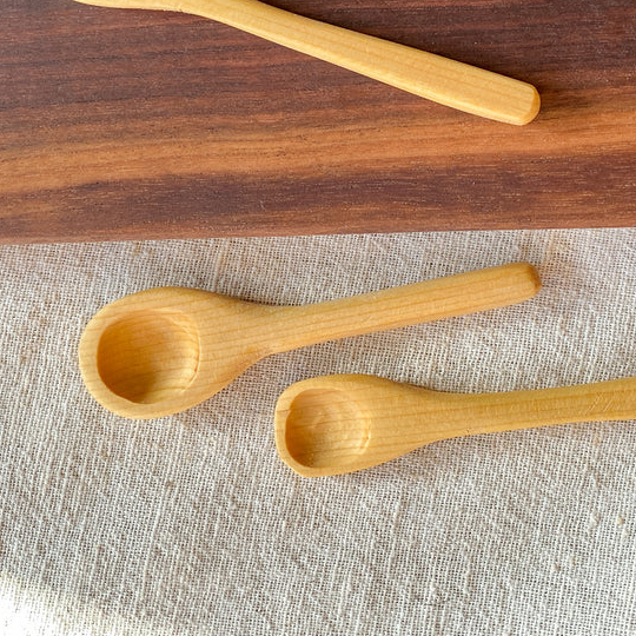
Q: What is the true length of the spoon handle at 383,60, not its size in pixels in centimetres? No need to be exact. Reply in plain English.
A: 7 centimetres or so.
